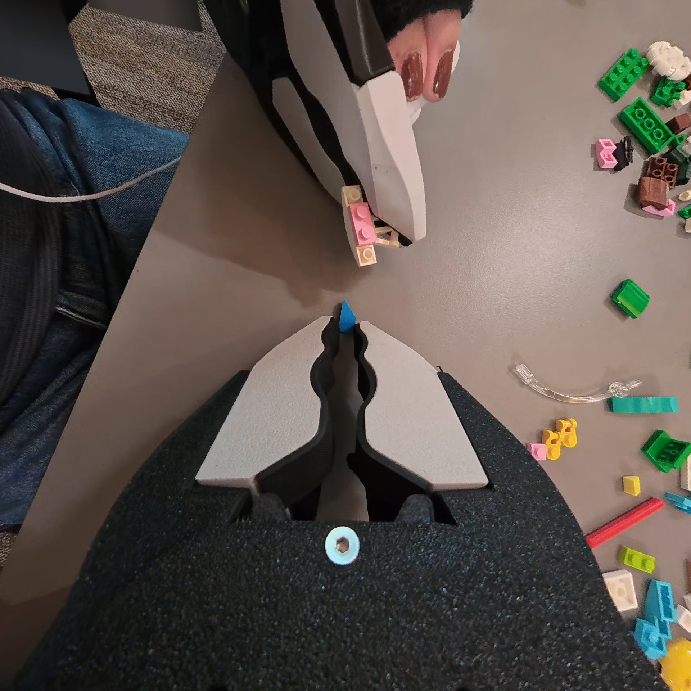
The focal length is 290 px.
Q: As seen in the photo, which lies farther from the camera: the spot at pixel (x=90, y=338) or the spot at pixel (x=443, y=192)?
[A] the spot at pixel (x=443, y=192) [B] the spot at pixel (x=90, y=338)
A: B
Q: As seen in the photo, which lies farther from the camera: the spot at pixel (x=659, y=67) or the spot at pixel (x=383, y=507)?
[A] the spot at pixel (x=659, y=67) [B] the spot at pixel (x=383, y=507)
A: A
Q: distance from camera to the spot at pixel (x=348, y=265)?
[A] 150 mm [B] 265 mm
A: A
